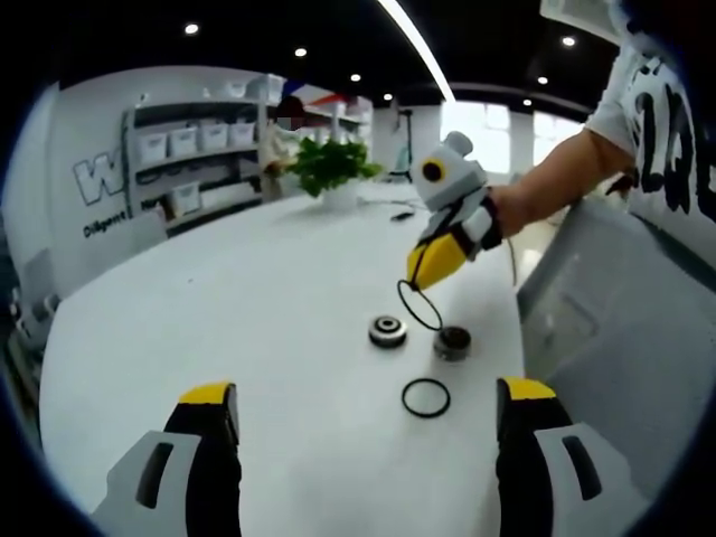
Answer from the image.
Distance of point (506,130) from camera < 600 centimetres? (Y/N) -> Y
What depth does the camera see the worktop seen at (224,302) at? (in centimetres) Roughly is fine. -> Estimated at 34 centimetres.
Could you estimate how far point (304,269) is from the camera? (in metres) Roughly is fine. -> I'd estimate 0.44 metres.
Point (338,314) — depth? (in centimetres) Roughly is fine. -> 31 centimetres from the camera.
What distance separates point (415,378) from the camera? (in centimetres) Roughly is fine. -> The depth is 21 centimetres.
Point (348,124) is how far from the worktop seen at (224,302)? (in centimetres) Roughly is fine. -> Roughly 441 centimetres.
